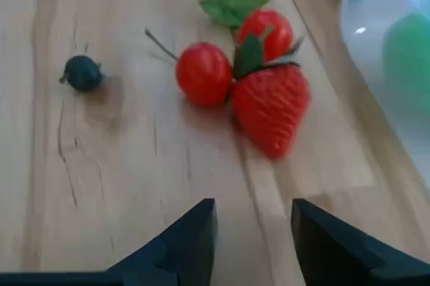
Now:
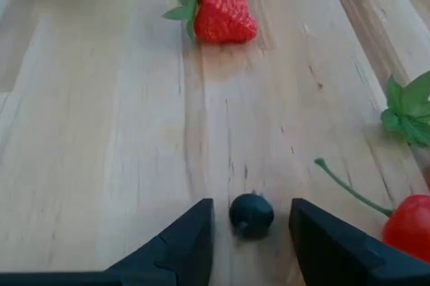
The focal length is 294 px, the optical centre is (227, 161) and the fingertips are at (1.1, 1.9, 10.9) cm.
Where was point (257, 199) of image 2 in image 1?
[89, 61]
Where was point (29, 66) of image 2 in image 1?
out of view
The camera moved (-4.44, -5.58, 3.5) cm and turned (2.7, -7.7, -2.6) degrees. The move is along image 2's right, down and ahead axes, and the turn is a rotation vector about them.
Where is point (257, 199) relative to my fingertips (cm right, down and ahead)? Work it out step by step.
Same point in image 1: (89, 61)
Lens distortion: small
Corrected for the turn = (89, 61) rotated by (-2.7, 7.7, 2.6) degrees = (140, 76)
Shift in y = 76 - 199 = -123 px
Pixels from centre = 76 - 161 = -85 px
Depth = (focal length · move down - pixels from centre · move ahead) / shift = (294 · (-5.58) - (-85) · 3.5) / (-123) = (-1640.52 - (-297.5)) / (-123) = -1343.02 / (-123) = 10.9 cm
Right of the camera = (x - centre x) · depth / focal length = (257 - 227) · 10.9 / 294 = 1.1 cm
Down from the camera = (y - centre y) · depth / focal length = (199 - 161) · 10.9 / 294 = 1.4 cm
Offset = (right, down, depth) - fingertips = (1.1, 1.4, 10.9) - (1.1, 1.9, 10.9) = (0.0, -0.5, 0.0) cm
Would closing now pinch that exact spot? yes
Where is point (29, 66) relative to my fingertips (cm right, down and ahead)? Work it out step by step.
Same point in image 1: out of view, so can't triangulate
Depth ≈ 14.8 cm
Right of the camera ≈ -10.1 cm
Down from the camera ≈ -4.9 cm
Offset = (right, down, depth) - fingertips = (-10.1, -4.9, 14.8) - (1.1, 1.9, 10.9) = (-11.2, -6.8, 3.9) cm
Would closing now pinch that exact spot? no
